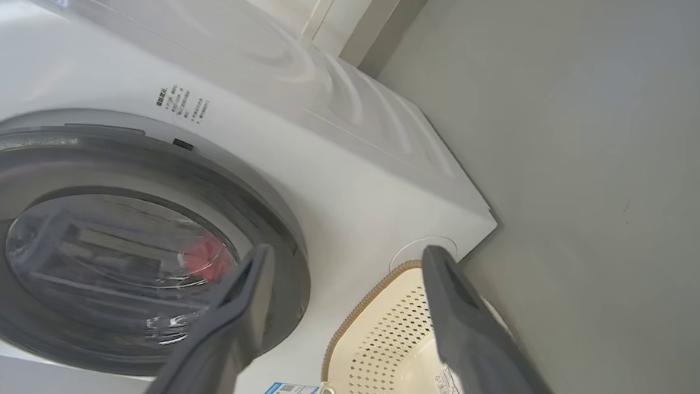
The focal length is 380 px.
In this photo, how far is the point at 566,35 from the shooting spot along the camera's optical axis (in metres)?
0.561

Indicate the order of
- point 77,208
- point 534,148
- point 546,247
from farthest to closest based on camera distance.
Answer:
point 534,148 → point 546,247 → point 77,208

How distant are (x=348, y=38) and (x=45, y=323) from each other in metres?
0.954

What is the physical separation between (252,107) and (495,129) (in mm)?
421

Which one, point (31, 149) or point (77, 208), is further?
point (77, 208)

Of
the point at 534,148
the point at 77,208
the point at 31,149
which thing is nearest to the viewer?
the point at 31,149

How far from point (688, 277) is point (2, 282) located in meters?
0.742

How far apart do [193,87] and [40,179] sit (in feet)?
0.585

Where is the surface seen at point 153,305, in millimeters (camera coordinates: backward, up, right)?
(-571, -170, -309)

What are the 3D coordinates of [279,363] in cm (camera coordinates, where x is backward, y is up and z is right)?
(-66.7, -30.2, -12.6)

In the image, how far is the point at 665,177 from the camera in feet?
1.276

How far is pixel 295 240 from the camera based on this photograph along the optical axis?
1.379 ft

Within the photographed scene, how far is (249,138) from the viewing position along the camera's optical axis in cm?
38.0

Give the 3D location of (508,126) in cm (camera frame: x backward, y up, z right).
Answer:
(-59.8, 11.1, 25.1)

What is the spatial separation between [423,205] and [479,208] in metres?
0.088

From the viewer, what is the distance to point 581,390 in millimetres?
387

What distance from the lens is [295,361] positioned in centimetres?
66.9

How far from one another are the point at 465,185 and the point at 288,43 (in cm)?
33.2

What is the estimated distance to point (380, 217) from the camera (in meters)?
0.479

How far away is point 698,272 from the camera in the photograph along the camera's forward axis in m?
0.338

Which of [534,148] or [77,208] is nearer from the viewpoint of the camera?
[77,208]

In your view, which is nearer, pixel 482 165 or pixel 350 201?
pixel 350 201

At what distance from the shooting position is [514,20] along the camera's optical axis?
0.665 m
